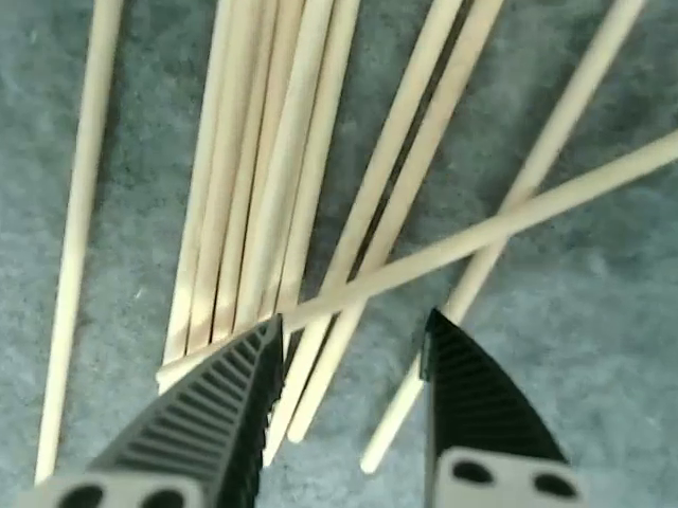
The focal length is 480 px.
camera-to-spot at pixel column 565, row 130 distance	0.116 meters
the spot at pixel column 83, row 177 observed depth	0.129 meters
shallower of the spot at pixel column 572, row 479 and the spot at pixel column 367, row 251	the spot at pixel column 572, row 479
the spot at pixel column 448, row 397 vs the spot at pixel column 632, row 414 nearer	the spot at pixel column 448, row 397
distance from the spot at pixel column 568, row 276 to the spot at pixel column 448, row 397	0.060 meters
the spot at pixel column 568, row 276 distance from viewpoint	0.132 meters
